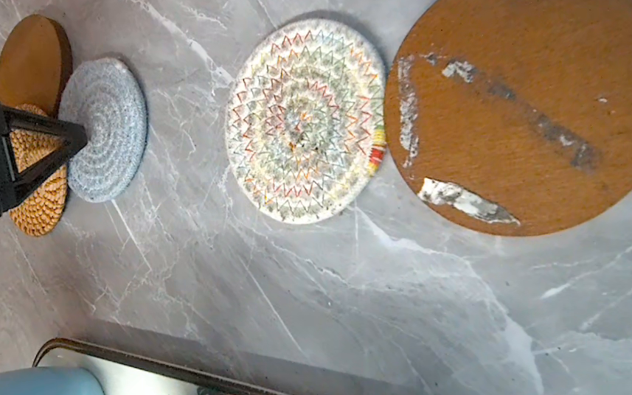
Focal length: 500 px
If you measured straight from the spot at 343,89 to the spot at 253,160 with a ruler, what would you get?
A. 3 centimeters B. 7 centimeters
Answer: B
Any idea how far the spot at 270,27 is from the spot at 336,286?
A. 38 centimeters B. 24 centimeters C. 15 centimeters
Answer: C
Compare the depth of the spot at 270,27 and the spot at 549,222. Which is farther?
A. the spot at 270,27 B. the spot at 549,222
Answer: A
the spot at 527,289 vs the spot at 343,89, which is further away
A. the spot at 527,289 B. the spot at 343,89
Answer: B
Depth of the spot at 253,160 from the viewer?
A. 29 centimeters B. 15 centimeters
Answer: A
the depth at the spot at 336,286?
A. 19 centimeters B. 27 centimeters
Answer: B
Range to the spot at 558,6?
A. 165 centimeters B. 42 centimeters C. 83 centimeters D. 21 centimeters
Answer: D
